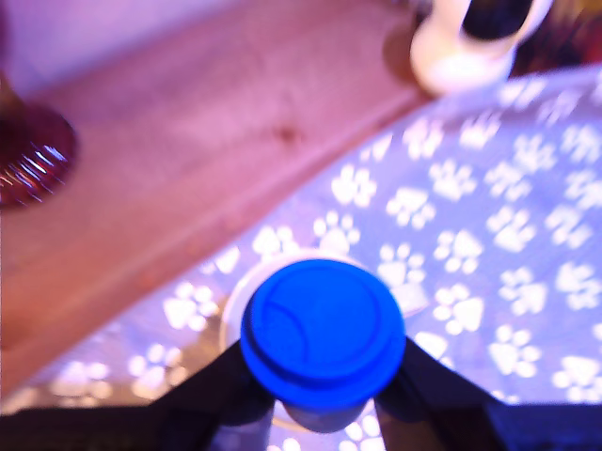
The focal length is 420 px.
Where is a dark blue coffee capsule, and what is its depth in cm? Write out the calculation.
Position in the image: (323, 334)
Opposite edges: (262, 283), (384, 387)
Size in the image = sqrt((384 - 262)^2 + (387 - 283)^2) = 160 px
Physical size: about 3.2 cm
Distance = focal length * physical size / size in the image = 420 * 3.2 / 160 = 8.4 cm
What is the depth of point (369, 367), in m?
0.082
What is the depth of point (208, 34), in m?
0.372
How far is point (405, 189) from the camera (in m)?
0.315
